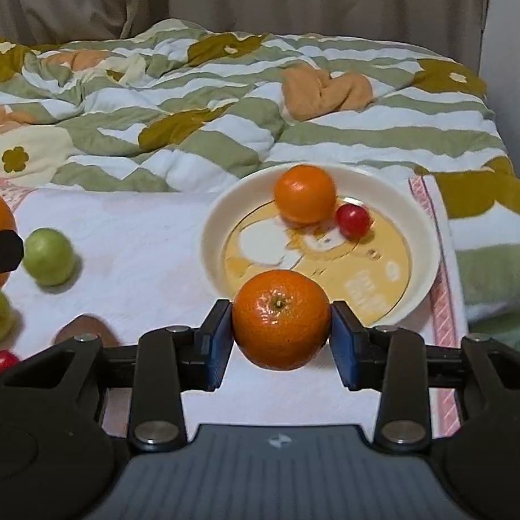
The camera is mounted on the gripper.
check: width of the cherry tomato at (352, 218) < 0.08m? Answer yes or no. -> yes
